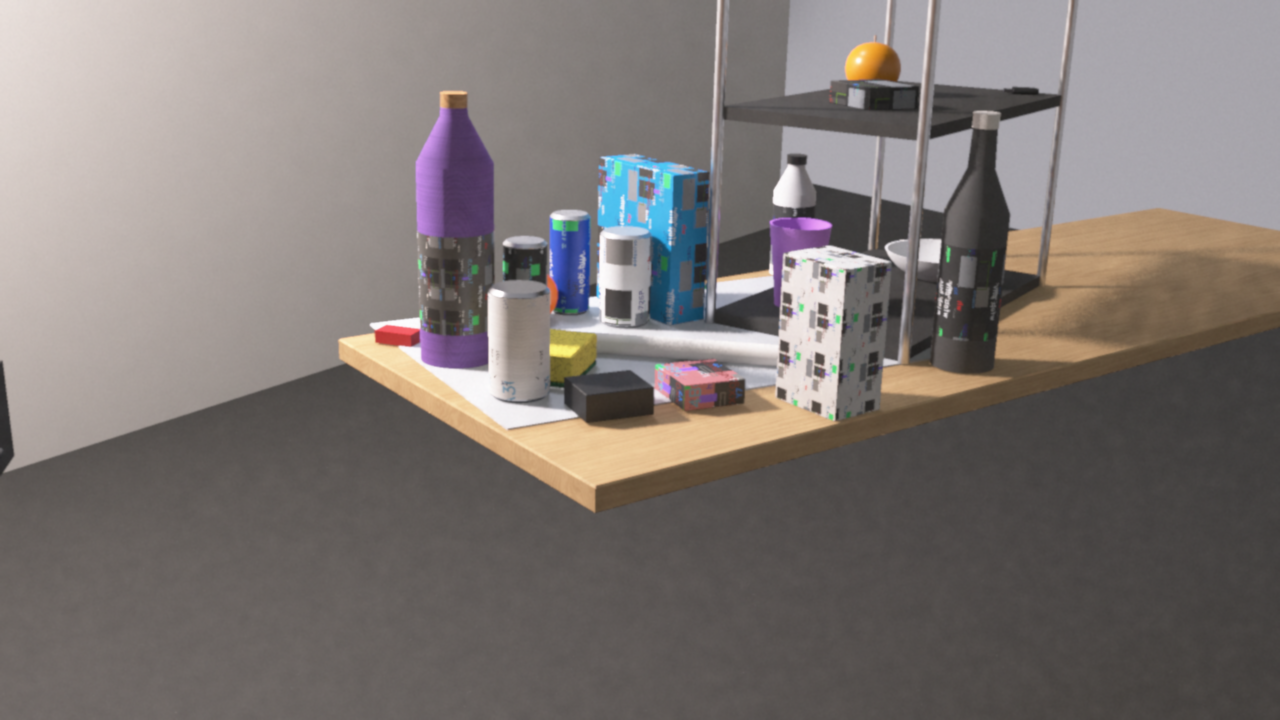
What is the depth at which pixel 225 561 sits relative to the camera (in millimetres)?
3026

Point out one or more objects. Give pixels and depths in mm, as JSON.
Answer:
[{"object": "can", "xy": [570, 260], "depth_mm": 1756}]

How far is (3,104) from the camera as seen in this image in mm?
3296

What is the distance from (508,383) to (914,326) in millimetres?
571

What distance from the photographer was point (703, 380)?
4.728 ft

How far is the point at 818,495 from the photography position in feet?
11.39

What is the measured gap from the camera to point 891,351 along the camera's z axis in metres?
1.63

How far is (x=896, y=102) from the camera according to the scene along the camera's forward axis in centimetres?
169.4

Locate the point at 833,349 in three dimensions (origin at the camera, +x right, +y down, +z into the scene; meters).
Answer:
(0.202, -0.011, 1.402)

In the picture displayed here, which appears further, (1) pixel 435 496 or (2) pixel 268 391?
(2) pixel 268 391

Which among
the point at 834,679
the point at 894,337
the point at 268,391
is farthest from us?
the point at 268,391

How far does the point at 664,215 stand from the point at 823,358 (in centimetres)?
38.8

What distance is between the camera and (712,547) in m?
3.16

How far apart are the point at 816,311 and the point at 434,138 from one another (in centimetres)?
46.7

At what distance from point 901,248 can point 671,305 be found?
18.16 inches

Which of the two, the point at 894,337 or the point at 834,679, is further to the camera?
the point at 834,679

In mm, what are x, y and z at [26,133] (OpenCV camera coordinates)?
(-1538, -568, 3359)

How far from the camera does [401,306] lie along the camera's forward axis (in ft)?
15.13
